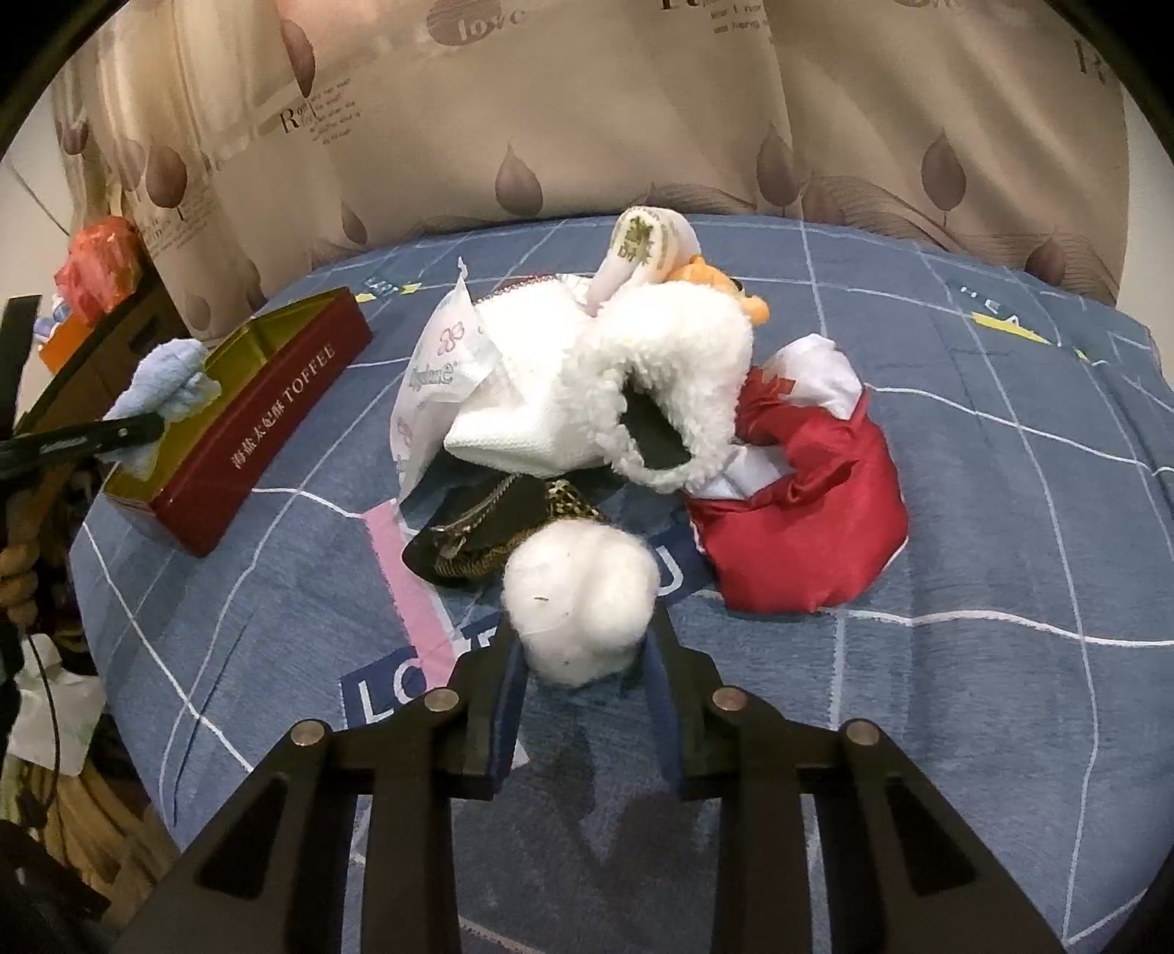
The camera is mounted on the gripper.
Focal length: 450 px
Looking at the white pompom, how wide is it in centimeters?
3.6
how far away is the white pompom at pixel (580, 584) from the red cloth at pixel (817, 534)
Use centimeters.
6.8
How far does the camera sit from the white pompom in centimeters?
10.5
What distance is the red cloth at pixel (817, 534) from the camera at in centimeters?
11.6
